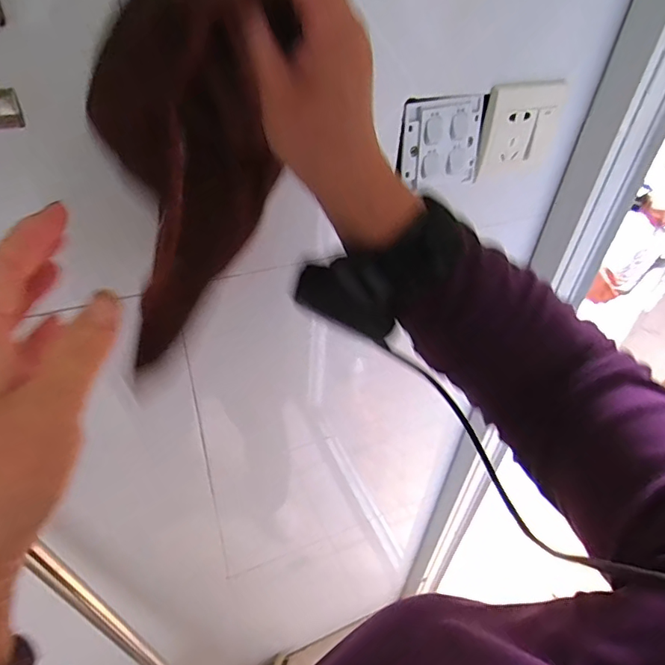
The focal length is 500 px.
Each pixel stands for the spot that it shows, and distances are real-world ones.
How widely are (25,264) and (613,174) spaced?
570 mm

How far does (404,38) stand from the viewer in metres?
1.02

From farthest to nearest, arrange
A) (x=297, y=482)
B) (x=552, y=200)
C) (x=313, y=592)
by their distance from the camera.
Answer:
(x=297, y=482) > (x=313, y=592) > (x=552, y=200)

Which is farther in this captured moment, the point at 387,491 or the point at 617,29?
the point at 387,491

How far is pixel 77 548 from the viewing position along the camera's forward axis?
0.65 m

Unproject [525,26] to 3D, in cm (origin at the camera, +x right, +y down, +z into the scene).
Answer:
(26.3, -41.7, 67.6)

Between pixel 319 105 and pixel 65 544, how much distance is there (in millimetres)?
645

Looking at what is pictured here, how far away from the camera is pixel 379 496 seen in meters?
1.64

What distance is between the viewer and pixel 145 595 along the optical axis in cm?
76.4

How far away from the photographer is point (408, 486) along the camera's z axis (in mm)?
1703

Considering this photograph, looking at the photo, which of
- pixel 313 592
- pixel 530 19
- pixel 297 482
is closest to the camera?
pixel 530 19

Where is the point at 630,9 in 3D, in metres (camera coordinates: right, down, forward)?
(0.270, -0.294, 0.451)

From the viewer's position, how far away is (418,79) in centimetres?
102.7

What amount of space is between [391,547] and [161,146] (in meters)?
1.46

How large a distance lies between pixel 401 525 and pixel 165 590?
0.91m

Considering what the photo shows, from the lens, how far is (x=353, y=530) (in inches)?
59.31

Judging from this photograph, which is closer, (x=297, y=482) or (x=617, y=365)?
(x=617, y=365)

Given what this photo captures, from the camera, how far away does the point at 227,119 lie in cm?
23.3

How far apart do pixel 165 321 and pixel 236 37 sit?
0.562 feet

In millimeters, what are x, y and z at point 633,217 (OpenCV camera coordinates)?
(814, -312, 1340)

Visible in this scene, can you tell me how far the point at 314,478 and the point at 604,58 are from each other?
1388 millimetres

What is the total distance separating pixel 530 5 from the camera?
0.66 metres
